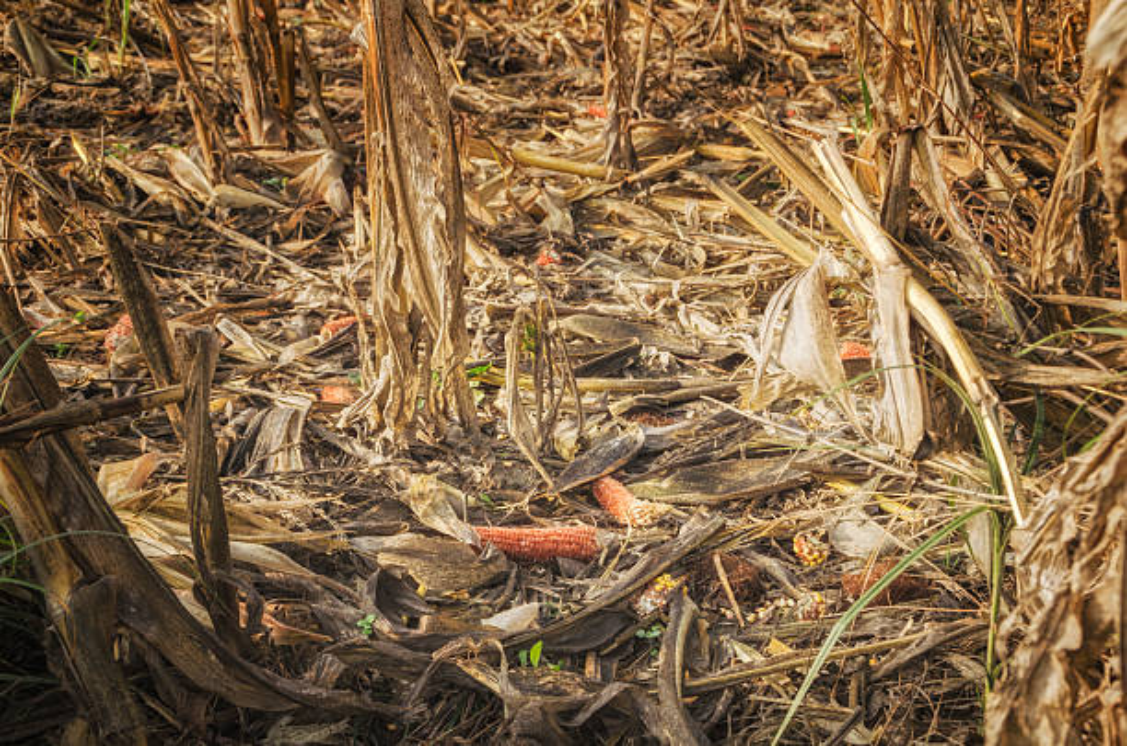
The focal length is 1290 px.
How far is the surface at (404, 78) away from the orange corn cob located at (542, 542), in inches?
The distance from the surface at (404, 78) to the orange corn cob located at (542, 542) is 22.6 inches.
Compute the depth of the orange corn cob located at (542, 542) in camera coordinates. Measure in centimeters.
From where the picture was taken, the orange corn cob located at (542, 542) is about 155.6 centimeters away.
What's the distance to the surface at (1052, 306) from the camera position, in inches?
Seen from the camera, the surface at (1052, 306) lies at a depth of 57.6 inches.
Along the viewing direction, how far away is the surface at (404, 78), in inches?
The surface at (404, 78) lies at roughly 59.5 inches from the camera.
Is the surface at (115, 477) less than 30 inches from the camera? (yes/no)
no
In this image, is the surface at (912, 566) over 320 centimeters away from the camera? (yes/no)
no
